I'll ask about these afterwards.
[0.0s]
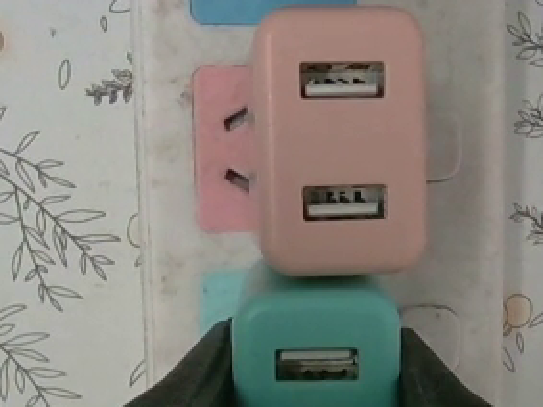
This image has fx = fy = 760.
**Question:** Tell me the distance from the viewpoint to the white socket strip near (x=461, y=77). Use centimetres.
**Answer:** 15.8 cm.

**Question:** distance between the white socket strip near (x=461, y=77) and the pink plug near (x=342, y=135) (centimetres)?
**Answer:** 5.7 cm.

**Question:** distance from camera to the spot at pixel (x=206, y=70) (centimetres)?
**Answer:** 15.5 cm.

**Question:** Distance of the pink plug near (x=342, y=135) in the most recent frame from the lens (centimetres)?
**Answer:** 11.2 cm.

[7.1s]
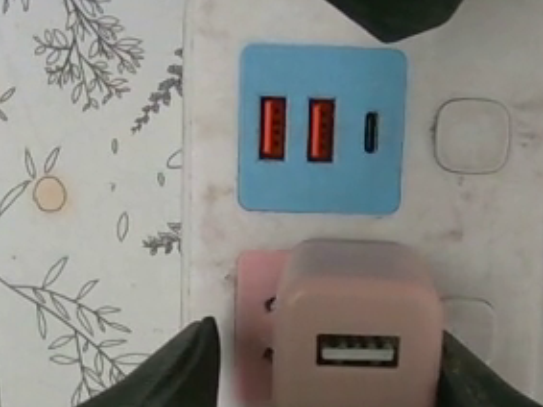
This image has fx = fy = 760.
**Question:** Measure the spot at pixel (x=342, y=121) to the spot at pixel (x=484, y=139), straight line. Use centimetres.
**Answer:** 3.0 cm.

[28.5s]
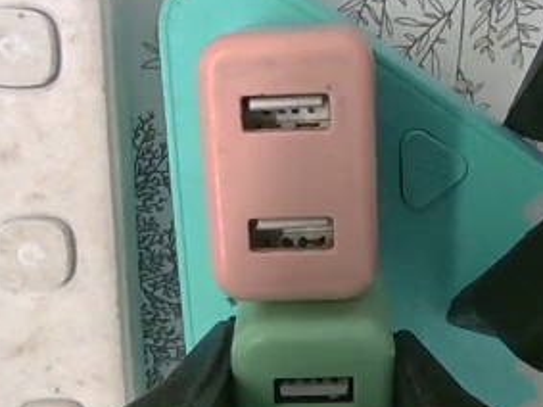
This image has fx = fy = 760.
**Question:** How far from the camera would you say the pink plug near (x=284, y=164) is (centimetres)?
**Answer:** 10.9 cm.

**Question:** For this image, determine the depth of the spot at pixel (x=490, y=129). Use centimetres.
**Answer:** 15.3 cm.

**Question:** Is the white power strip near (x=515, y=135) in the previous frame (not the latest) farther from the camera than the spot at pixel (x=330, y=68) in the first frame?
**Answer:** Yes.

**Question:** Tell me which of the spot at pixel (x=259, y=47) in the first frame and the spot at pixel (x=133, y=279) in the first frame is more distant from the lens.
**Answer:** The spot at pixel (x=133, y=279) in the first frame.

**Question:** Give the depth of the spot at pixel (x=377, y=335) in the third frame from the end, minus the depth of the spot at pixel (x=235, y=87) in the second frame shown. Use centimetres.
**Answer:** -4.3 cm.

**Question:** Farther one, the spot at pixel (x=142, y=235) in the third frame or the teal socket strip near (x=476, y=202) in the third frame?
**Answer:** The spot at pixel (x=142, y=235) in the third frame.

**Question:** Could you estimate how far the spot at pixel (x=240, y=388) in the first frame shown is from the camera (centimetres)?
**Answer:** 11.3 cm.

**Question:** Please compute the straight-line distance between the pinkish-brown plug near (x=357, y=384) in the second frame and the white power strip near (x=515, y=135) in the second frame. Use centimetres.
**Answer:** 6.9 cm.

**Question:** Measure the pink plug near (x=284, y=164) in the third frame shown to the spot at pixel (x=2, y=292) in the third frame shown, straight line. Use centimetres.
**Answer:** 8.4 cm.

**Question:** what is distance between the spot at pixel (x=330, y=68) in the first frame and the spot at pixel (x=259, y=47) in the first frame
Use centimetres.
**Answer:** 1.1 cm.

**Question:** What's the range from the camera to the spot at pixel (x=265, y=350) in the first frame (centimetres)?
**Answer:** 11.2 cm.

